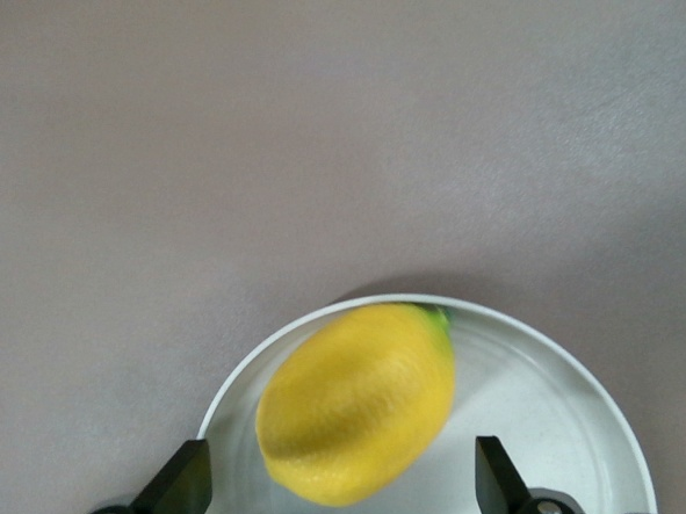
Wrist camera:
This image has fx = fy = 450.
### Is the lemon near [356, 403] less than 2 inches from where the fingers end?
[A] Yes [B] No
A

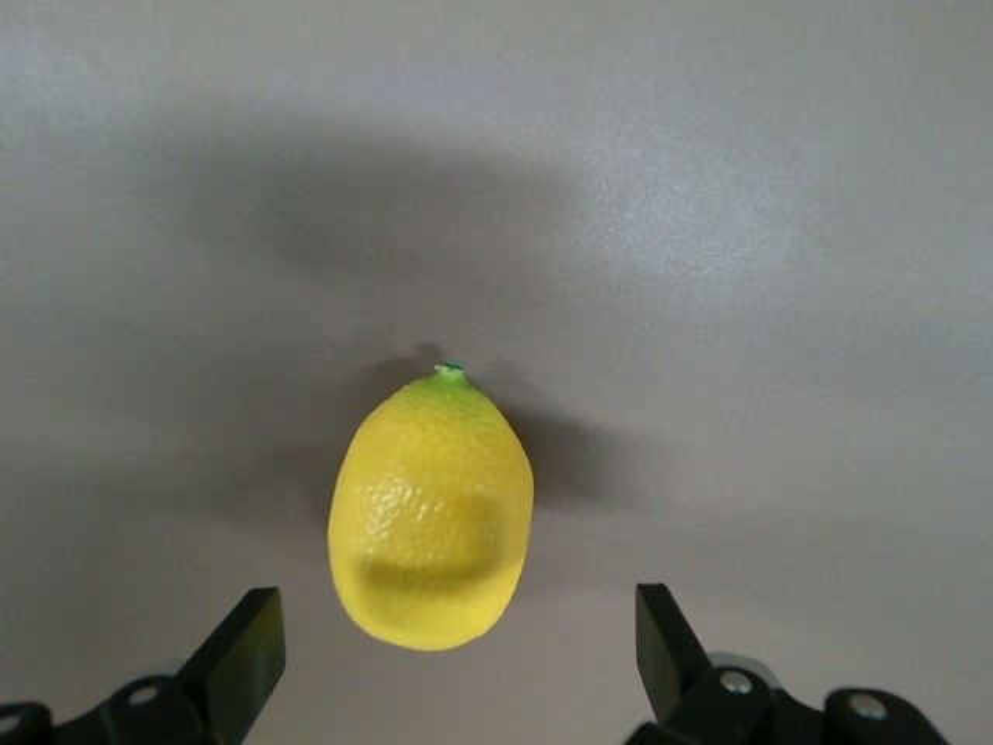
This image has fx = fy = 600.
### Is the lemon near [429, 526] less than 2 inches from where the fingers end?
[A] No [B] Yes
B

